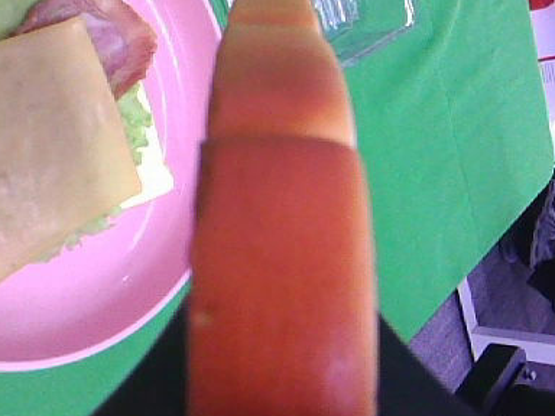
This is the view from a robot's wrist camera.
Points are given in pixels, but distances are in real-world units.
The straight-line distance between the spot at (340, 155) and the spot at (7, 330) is 246 mm.
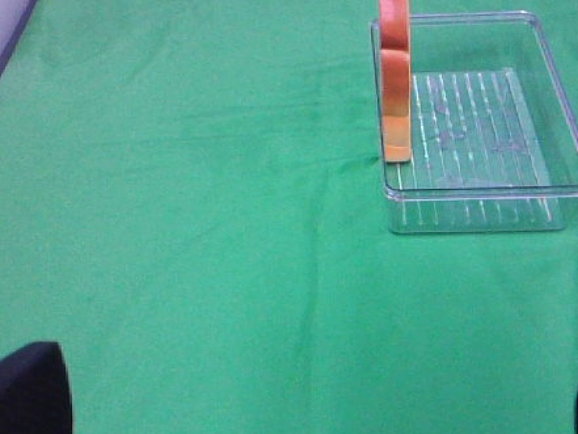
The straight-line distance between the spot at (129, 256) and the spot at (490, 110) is 301 mm.
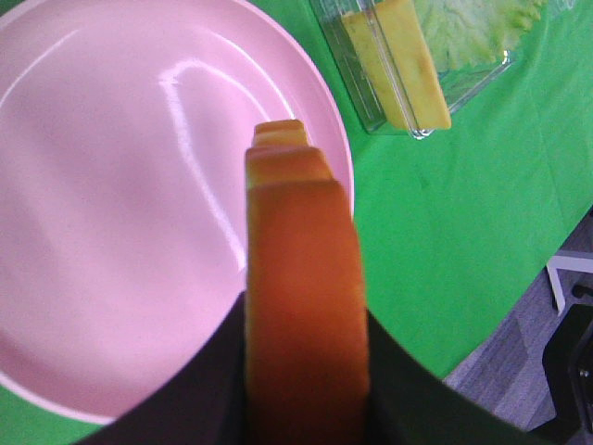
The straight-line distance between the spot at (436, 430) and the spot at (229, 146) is 217 mm.
